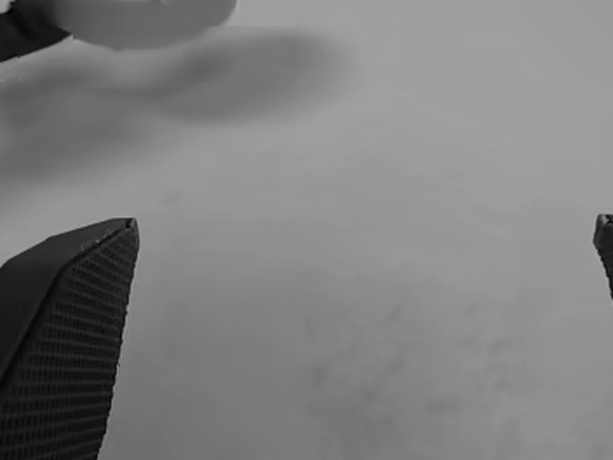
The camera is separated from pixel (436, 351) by 8.7 inches.
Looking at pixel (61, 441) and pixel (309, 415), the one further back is pixel (309, 415).
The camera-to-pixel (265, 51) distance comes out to 14.9 inches.
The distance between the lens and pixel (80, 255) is 3.3 inches.
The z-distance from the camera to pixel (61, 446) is 2.9 inches.
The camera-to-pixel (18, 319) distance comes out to 2.7 inches.
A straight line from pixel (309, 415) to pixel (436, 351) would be 1.8 inches long.
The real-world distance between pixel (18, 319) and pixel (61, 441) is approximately 0.6 inches.
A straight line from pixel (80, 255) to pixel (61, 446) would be 0.9 inches long.
